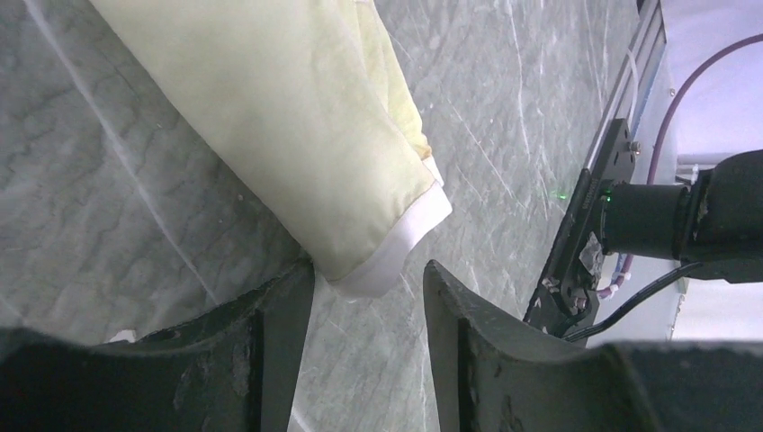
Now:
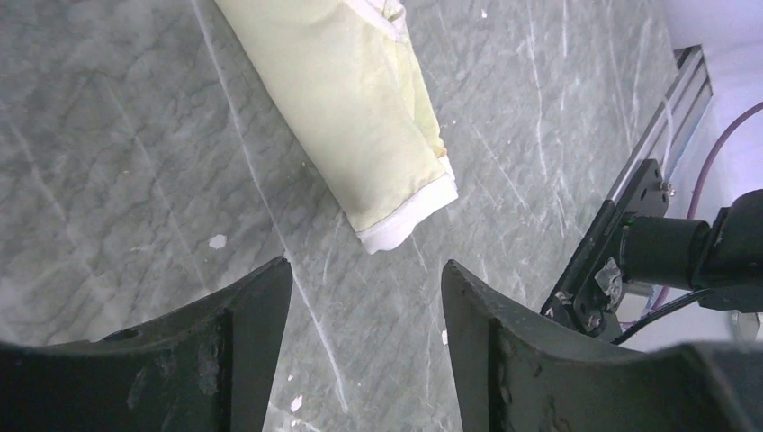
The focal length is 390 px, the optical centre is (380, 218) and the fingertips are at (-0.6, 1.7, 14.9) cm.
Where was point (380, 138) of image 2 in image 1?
[348, 148]
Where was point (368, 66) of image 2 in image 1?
[320, 42]
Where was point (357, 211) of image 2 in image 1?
[329, 254]
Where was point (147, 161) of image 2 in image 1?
out of view
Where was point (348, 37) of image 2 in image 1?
[287, 1]
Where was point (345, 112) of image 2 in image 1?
[295, 115]
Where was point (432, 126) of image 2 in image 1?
[411, 119]
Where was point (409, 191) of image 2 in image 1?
[393, 214]
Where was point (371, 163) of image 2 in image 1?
[339, 185]
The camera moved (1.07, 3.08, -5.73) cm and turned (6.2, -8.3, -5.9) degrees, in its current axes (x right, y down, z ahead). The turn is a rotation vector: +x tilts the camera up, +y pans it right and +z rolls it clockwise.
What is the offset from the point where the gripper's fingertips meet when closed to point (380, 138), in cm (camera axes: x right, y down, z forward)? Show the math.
Same point in image 1: (348, 148)
Lens distortion: small
Corrected for the turn = (348, 148) rotated by (-6.2, 8.3, 5.9) degrees = (410, 191)
Shift in y = 191 - 138 = 53 px
Pixels from centre = 191 - 218 = -27 px
Depth = (focal length × move down - pixels from centre × move ahead) / shift = (390 × 3.08 - (-27) × (-5.73)) / 53 = (1201.2 - 154.71) / 53 = 1046.49 / 53 = 19.7 cm
Right of the camera = (x - centre x) × depth / focal length = (380 - 380) × 19.7 / 390 = 0.0 cm
Down from the camera = (y - centre y) × depth / focal length = (138 - 218) × 19.7 / 390 = -4.0 cm
Offset = (right, down, depth) - fingertips = (0.0, -4.0, 19.7) - (-0.6, 1.7, 14.9) = (0.6, -5.7, 4.8) cm
Is that point where the fingertips would close? no
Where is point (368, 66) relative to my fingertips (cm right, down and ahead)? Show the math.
Same point in image 1: (320, 42)
Lens distortion: small
Corrected for the turn = (320, 42) rotated by (-6.2, 8.3, 5.9) degrees = (394, 90)
Shift in x = 394 - 368 = 26 px
Pixels from centre = 394 - 380 = 14 px
Depth = (focal length × move right - pixels from centre × move ahead) / shift = (390 × 1.07 - 14 × (-5.73)) / 26 = (417.3 - (-80.22)) / 26 = 497.52 / 26 = 19.1 cm
Right of the camera = (x - centre x) × depth / focal length = (368 - 380) × 19.1 / 390 = -0.6 cm
Down from the camera = (y - centre y) × depth / focal length = (66 - 218) × 19.1 / 390 = -7.4 cm
Offset = (right, down, depth) - fingertips = (-0.6, -7.4, 19.1) - (-0.6, 1.7, 14.9) = (0.0, -9.1, 4.2) cm
Is that point where the fingertips would close? no
